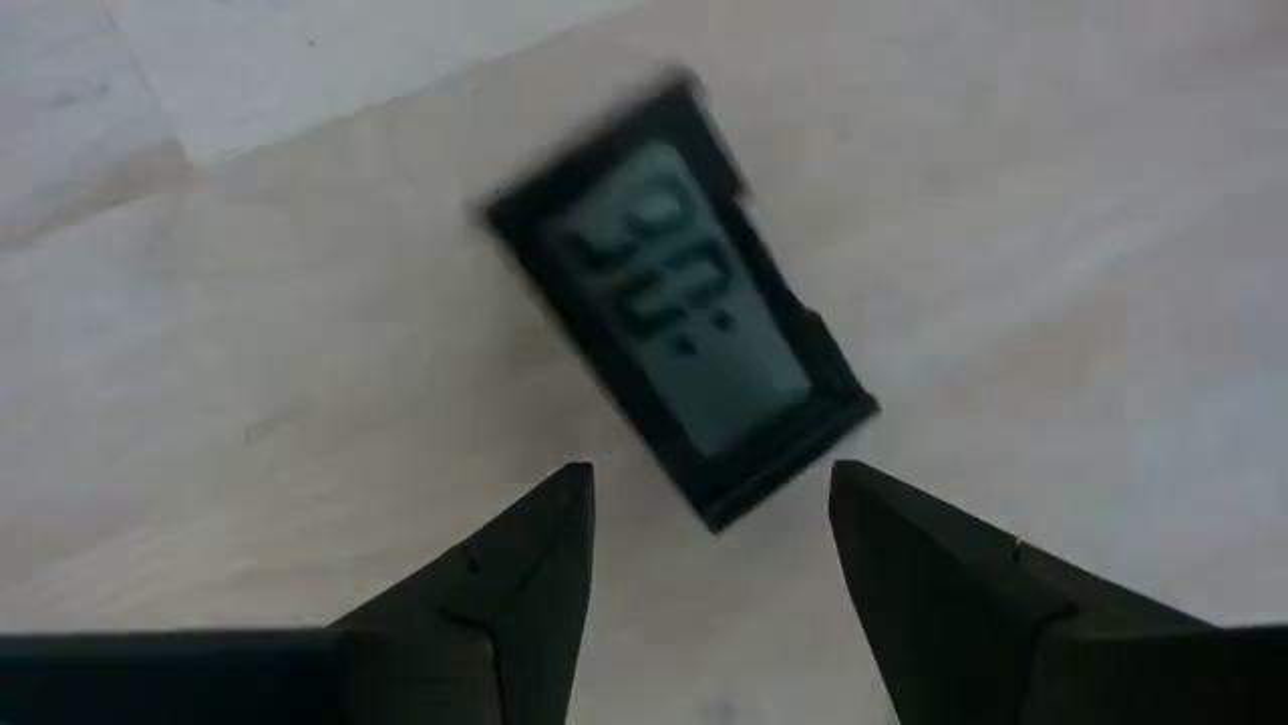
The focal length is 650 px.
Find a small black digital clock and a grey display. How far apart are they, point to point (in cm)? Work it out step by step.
Small black digital clock: at (717, 361), depth ≈ 9.7 cm
Grey display: at (636, 240), depth ≈ 8.9 cm
Offset in the image plane ≈ 2.0 cm
Depth offset = 9.7 - 8.9 = 0.8 cm
Total distance = √(offset in the image plane² + depth offset²) = √(2.0² + 0.8²) = 2.2 cm
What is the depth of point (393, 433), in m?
0.110
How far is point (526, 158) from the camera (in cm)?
10.6
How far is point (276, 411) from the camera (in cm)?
10.6
